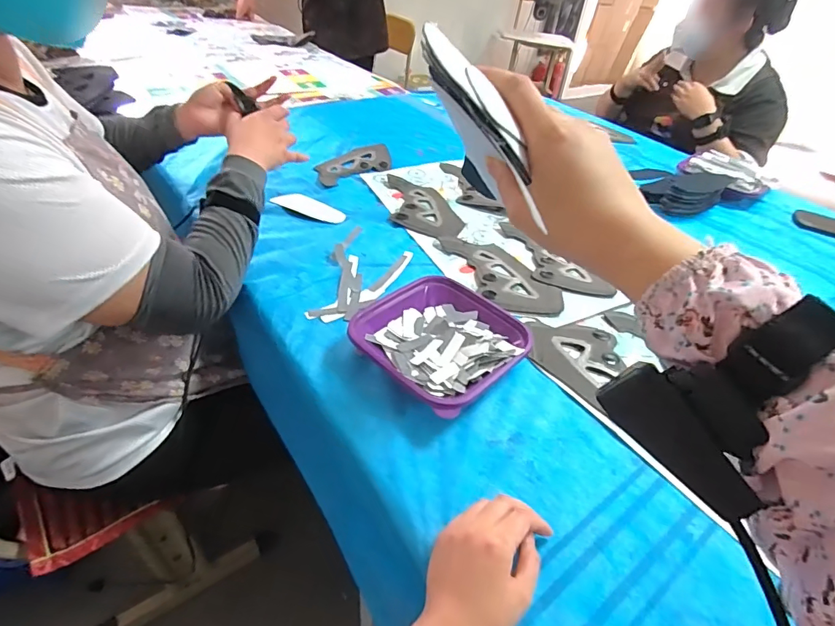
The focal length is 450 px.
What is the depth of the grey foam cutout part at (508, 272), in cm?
68.5
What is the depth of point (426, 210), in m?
0.802
